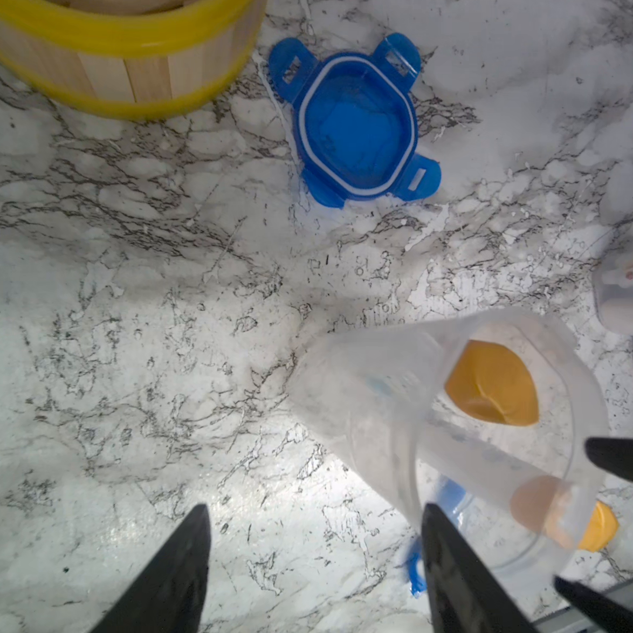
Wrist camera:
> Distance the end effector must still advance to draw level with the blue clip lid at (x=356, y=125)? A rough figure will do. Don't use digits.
eight inches
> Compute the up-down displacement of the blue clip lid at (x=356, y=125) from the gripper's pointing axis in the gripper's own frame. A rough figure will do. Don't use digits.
up by three inches
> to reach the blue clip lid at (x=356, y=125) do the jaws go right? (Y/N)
Y
